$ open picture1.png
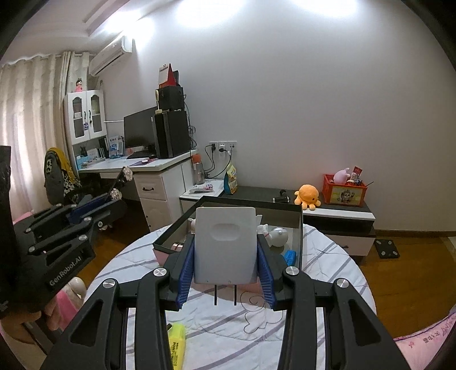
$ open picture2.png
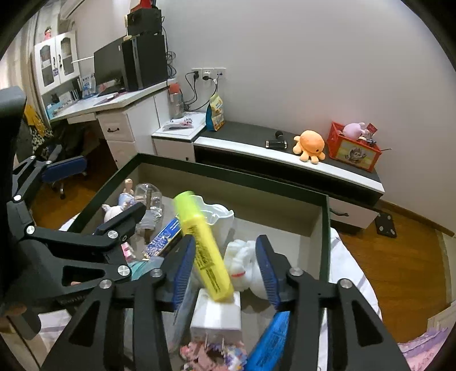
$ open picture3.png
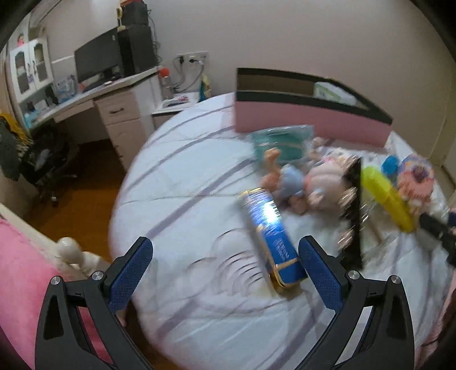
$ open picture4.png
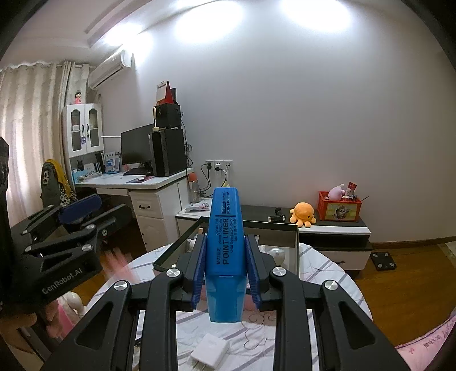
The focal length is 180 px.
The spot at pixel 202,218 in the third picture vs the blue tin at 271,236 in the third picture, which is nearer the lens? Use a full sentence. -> Depth-wise, of the spot at pixel 202,218 in the third picture and the blue tin at 271,236 in the third picture, the nearer is the blue tin at 271,236 in the third picture.
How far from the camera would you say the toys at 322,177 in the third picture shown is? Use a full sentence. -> From where the picture was taken, the toys at 322,177 in the third picture shown is about 0.12 meters away.
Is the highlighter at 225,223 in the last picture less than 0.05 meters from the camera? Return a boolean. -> False
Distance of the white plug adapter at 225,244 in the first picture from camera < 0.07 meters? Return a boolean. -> False
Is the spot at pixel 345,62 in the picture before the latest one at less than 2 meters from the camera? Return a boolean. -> True
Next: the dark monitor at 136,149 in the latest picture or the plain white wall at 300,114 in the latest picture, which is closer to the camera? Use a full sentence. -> When the dark monitor at 136,149 in the latest picture and the plain white wall at 300,114 in the latest picture are compared by distance to the camera, the closer is the plain white wall.
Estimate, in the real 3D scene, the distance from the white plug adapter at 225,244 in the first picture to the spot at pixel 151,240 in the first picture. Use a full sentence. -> Measured point to point, the white plug adapter at 225,244 in the first picture and the spot at pixel 151,240 in the first picture are 0.37 meters apart.
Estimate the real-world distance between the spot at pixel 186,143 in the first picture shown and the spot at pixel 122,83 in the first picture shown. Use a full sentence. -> The vector from the spot at pixel 186,143 in the first picture shown to the spot at pixel 122,83 in the first picture shown has a length of 1.29 meters.
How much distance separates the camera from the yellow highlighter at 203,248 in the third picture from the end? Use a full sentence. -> The yellow highlighter at 203,248 in the third picture from the end lies at roughly 0.13 meters from the camera.
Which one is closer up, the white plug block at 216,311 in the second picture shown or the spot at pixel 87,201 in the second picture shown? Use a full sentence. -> The white plug block at 216,311 in the second picture shown and the spot at pixel 87,201 in the second picture shown differ in depth, and the closer of them is the white plug block at 216,311 in the second picture shown.
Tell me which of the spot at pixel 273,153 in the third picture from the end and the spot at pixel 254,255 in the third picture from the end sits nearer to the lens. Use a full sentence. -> Between the spot at pixel 273,153 in the third picture from the end and the spot at pixel 254,255 in the third picture from the end, the one more in the foreground is the spot at pixel 254,255 in the third picture from the end.
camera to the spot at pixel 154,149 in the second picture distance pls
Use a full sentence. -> The camera sees the spot at pixel 154,149 in the second picture at a depth of 1.07 meters.
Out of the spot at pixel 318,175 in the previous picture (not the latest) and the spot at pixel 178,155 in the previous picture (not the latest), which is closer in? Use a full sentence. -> Of the two, the spot at pixel 318,175 in the previous picture (not the latest) and the spot at pixel 178,155 in the previous picture (not the latest), the one nearest the camera is the spot at pixel 318,175 in the previous picture (not the latest).
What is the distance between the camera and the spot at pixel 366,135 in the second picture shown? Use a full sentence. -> The distance between the lens and the spot at pixel 366,135 in the second picture shown is 0.78 meters.
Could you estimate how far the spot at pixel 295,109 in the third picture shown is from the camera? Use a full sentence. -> The z-distance from the camera to the spot at pixel 295,109 in the third picture shown is 0.20 meters.
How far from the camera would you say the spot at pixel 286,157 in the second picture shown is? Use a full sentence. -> By my estimate, the spot at pixel 286,157 in the second picture shown is 0.84 meters from the camera.
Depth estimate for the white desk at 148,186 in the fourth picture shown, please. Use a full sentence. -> The camera is separated from the white desk at 148,186 in the fourth picture shown by 1.12 meters.
